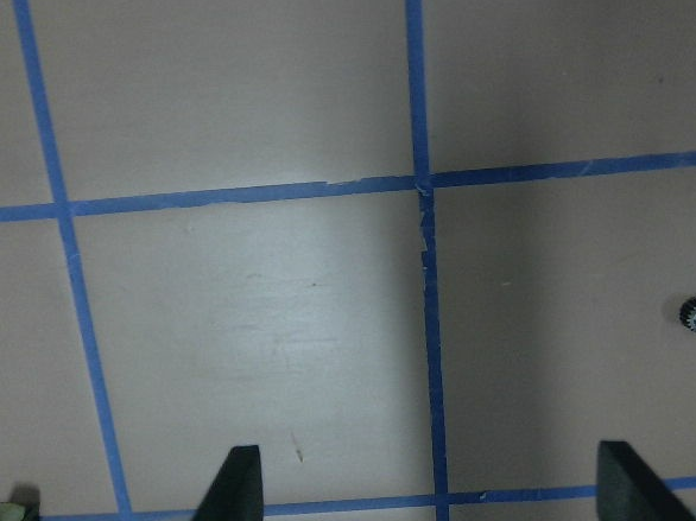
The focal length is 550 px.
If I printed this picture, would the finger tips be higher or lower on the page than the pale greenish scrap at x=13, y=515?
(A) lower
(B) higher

B

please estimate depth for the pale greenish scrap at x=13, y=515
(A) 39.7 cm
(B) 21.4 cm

A

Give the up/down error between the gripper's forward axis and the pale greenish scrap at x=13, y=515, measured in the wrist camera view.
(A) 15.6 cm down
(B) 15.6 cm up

A

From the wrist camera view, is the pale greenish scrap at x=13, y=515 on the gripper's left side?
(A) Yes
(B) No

A

